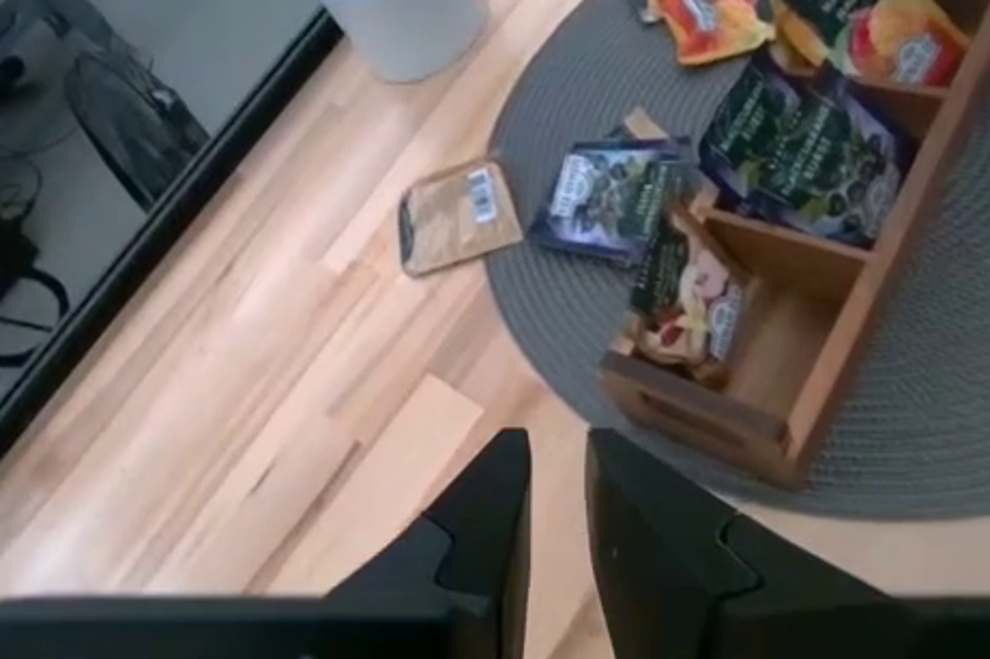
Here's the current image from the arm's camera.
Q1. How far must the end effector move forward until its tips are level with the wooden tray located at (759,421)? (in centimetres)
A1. 10.7 centimetres

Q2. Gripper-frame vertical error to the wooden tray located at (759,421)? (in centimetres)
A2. 4.6 centimetres down

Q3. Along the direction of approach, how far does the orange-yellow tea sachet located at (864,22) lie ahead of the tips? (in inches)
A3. 9.1 inches

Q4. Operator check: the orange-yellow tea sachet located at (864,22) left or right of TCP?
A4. right

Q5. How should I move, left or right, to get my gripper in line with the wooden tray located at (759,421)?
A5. right

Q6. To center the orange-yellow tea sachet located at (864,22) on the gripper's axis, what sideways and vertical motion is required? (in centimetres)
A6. 14.8 centimetres right / 8.4 centimetres up

